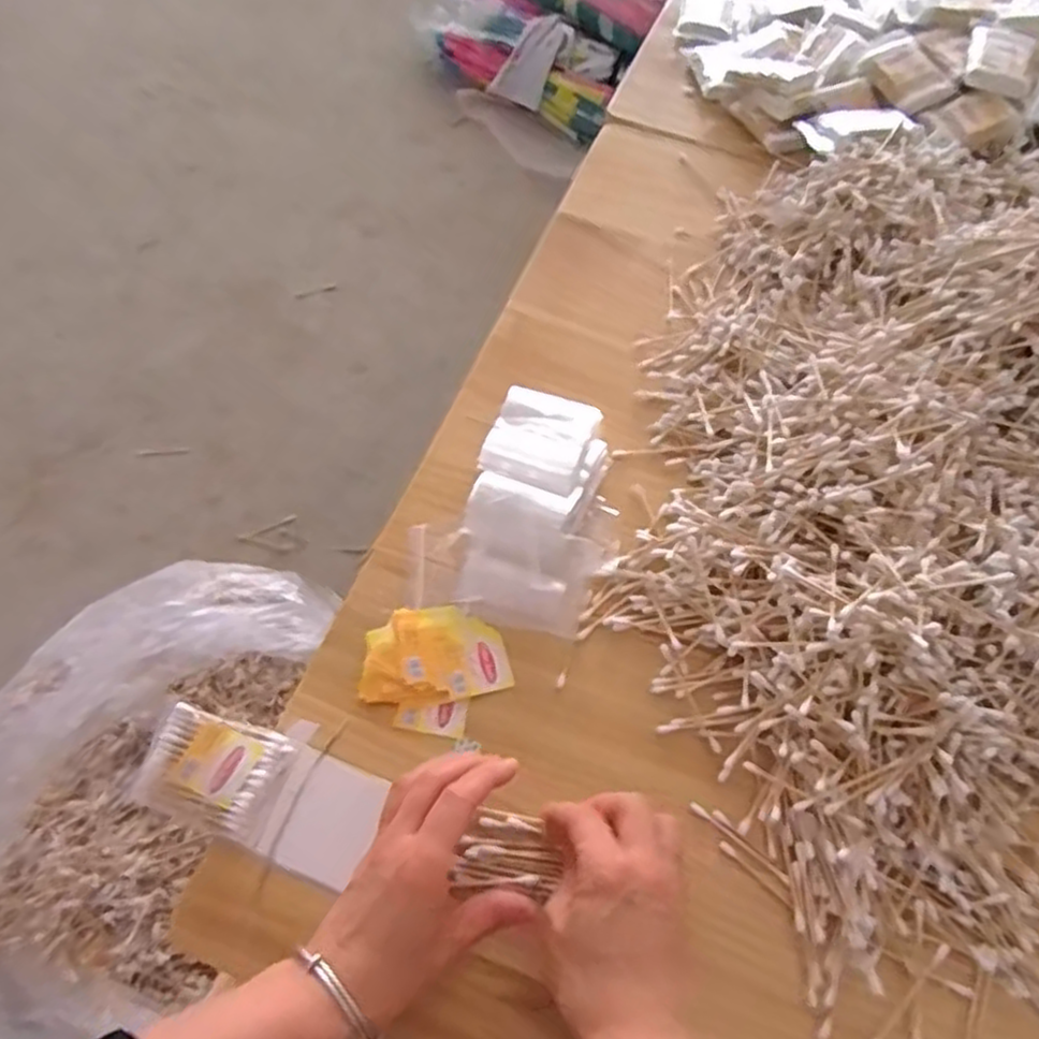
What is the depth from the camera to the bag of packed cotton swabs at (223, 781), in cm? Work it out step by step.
Opposite edges: (151, 740), (274, 793)
Actual span across the line of sight ≈ 7.6 cm
Span in pixels = sqrt((274 - 151)^2 + (793 - 740)^2) = 134 px
Focal length ≈ 770 px
Distance from the camera = focal length * actual span / span in pixels = 770 * 7.6 / 134 = 43.7 cm
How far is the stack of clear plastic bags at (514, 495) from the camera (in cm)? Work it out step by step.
Opposite edges: (550, 394), (485, 621)
Actual span across the line of sight ≈ 15.9 cm
Span in pixels = sqrt((550 - 485)^2 + (621 - 394)^2) = 236 px
Distance from the camera = focal length * actual span / span in pixels = 770 * 15.9 / 236 = 51.9 cm
